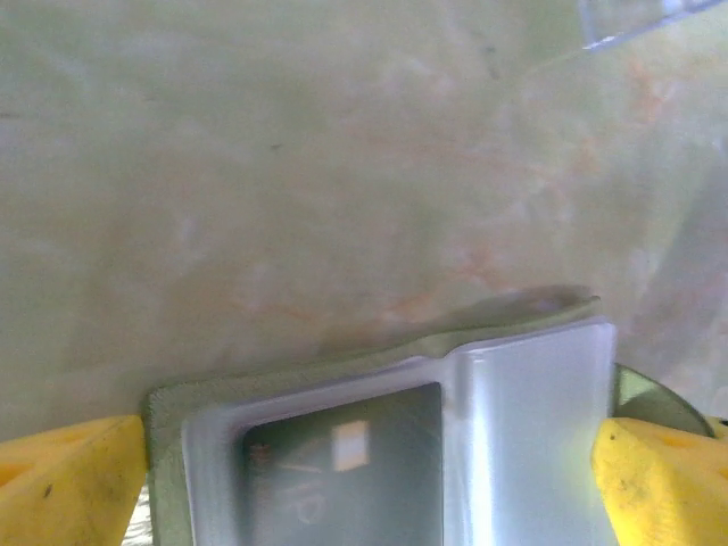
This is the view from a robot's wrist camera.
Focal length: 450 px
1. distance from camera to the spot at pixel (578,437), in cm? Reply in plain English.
The camera sees the spot at pixel (578,437) at a depth of 15.7 cm.
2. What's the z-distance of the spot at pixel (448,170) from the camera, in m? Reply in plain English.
The spot at pixel (448,170) is at a depth of 0.134 m.
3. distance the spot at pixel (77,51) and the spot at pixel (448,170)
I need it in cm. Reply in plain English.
The Euclidean distance from the spot at pixel (77,51) to the spot at pixel (448,170) measures 9.5 cm.
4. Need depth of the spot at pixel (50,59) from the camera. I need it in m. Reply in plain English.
Seen from the camera, the spot at pixel (50,59) lies at a depth of 0.084 m.
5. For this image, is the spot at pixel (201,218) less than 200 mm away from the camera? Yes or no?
yes
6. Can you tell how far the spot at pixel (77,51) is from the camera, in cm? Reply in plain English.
In camera coordinates, the spot at pixel (77,51) has a depth of 8.6 cm.
